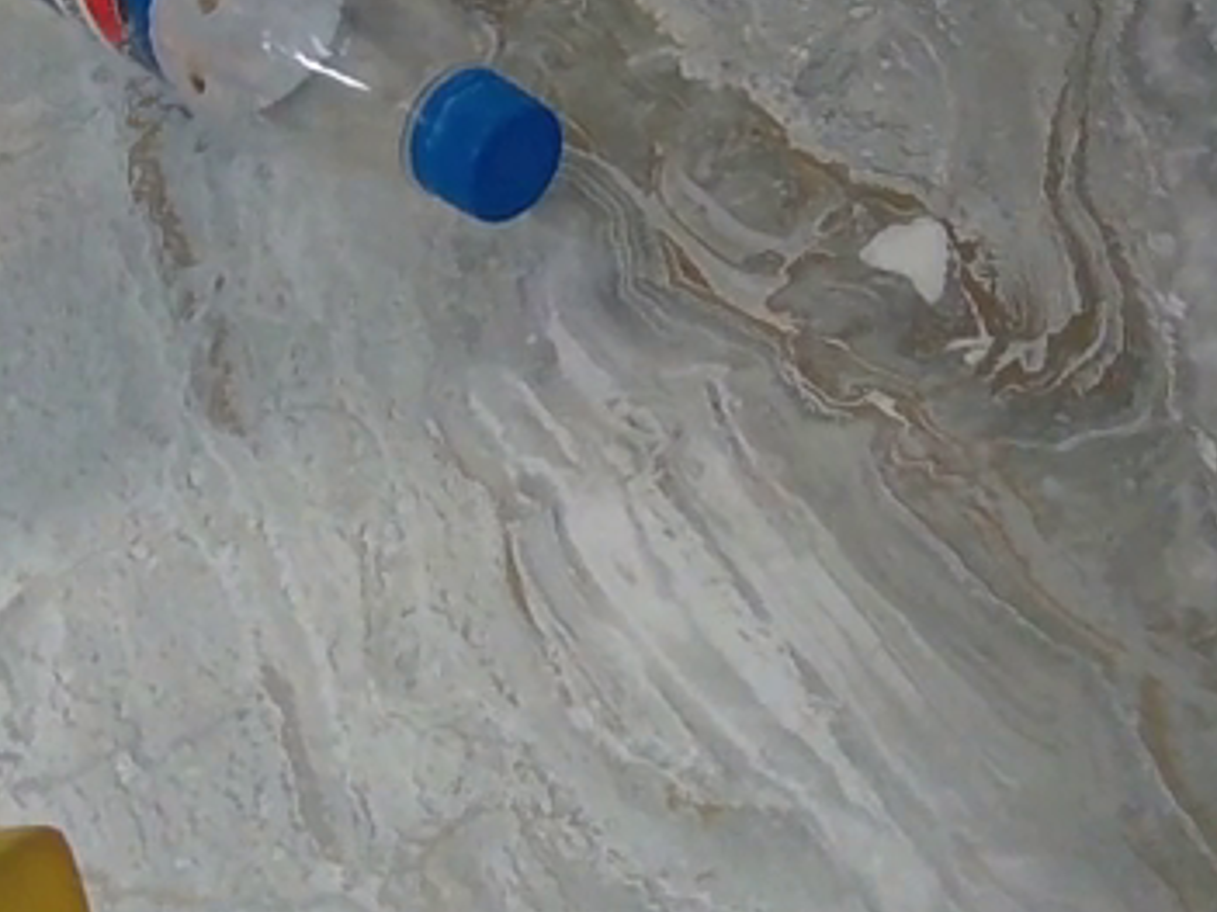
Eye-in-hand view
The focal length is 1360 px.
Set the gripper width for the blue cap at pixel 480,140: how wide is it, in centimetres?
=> about 3.3 cm
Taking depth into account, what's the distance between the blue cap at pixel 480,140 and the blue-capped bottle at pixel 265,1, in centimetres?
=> about 5.8 cm
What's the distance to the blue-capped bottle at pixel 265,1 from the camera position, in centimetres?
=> about 29.4 cm
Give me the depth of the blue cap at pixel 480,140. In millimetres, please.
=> about 287 mm
